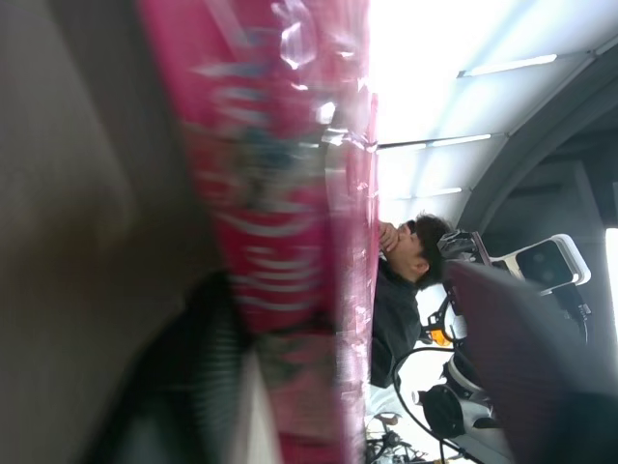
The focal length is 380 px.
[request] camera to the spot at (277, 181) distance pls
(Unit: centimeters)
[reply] 6.2
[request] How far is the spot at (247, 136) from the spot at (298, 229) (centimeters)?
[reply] 1.7
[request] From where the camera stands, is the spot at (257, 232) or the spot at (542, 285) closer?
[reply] spot at (257, 232)
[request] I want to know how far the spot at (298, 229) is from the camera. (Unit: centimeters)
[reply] 6.5
